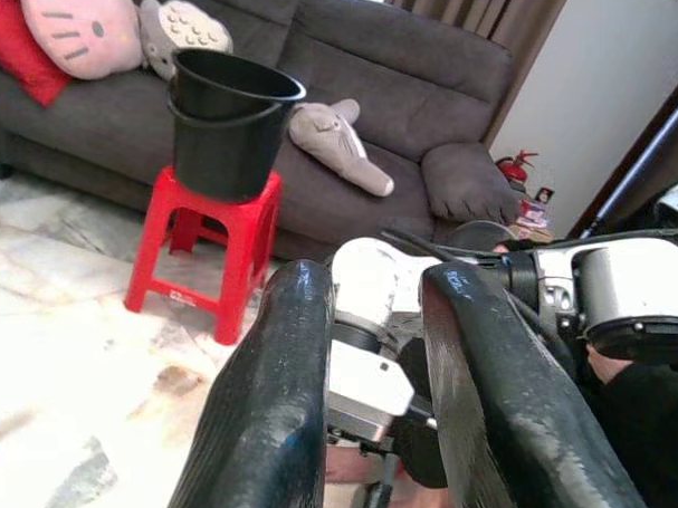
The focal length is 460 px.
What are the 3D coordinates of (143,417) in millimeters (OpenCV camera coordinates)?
(-415, 347, 961)

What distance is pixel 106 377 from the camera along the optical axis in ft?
3.256

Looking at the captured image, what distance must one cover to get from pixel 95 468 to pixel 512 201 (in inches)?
47.45

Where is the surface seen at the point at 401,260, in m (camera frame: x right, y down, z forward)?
(0.043, 0.005, 0.313)

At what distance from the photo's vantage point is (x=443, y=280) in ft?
0.275

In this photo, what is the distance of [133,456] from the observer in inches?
35.31

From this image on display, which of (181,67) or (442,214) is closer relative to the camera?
(181,67)

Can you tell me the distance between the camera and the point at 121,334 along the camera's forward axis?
3.569 ft

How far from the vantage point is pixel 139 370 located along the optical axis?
103.6 centimetres

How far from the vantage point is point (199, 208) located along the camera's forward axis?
42.49 inches

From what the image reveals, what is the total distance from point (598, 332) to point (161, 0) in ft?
5.305

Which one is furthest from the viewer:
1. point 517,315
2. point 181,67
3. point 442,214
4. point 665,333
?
point 442,214

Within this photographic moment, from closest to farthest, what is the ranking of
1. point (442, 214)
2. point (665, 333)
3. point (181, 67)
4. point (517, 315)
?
point (517, 315)
point (665, 333)
point (181, 67)
point (442, 214)

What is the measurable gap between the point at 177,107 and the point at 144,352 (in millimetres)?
569

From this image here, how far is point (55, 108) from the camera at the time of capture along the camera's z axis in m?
1.208

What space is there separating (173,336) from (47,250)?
413 mm

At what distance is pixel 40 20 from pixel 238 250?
0.753m

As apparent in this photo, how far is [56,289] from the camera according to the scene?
1108mm

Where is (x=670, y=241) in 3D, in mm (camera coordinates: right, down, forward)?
(227, -8, 304)

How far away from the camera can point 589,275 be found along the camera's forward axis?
11.51 inches

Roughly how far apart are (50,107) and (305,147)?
2.251ft

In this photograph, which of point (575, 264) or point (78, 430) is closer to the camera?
point (575, 264)

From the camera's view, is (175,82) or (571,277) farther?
(175,82)
